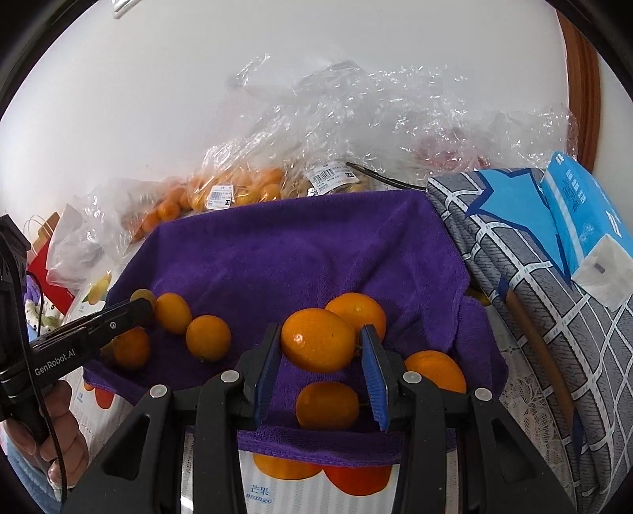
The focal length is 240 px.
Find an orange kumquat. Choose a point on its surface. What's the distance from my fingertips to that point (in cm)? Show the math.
Where the fingertips would meet: at (323, 336), depth ≈ 12.9 cm
Orange kumquat: at (318, 339), depth ≈ 9.9 cm
Forward = object depth − fingertip depth = 9.9 − 12.9 = -3.0 cm
Right of the fingertips ≈ -0.2 cm
Down from the fingertips ≈ -0.7 cm
Straight-line distance = √(forward² + right² + down²) = √((-3.0)² + (-0.2)² + (-0.7)²) = 3.1 cm
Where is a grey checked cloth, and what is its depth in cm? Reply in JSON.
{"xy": [514, 269], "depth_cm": 11.9}
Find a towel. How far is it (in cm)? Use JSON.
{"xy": [300, 253], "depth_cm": 22.4}
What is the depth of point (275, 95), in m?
0.29
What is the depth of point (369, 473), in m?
0.10
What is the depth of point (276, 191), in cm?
29.5
